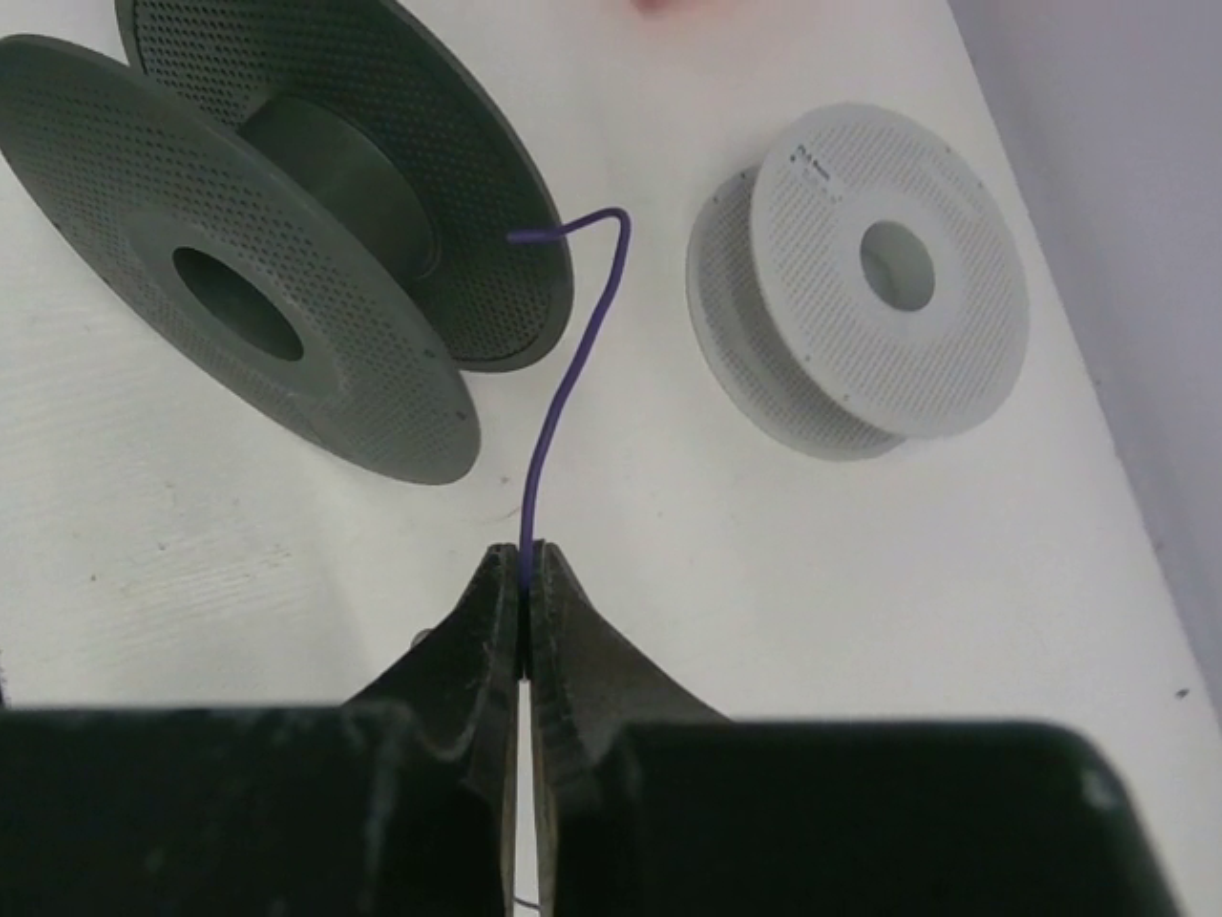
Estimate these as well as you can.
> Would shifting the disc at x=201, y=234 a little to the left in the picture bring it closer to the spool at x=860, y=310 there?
No.
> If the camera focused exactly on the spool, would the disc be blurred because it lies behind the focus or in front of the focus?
In front of the focus.
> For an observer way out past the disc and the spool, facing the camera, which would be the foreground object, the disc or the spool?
The spool.
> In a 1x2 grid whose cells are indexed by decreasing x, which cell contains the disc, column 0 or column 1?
Column 1.
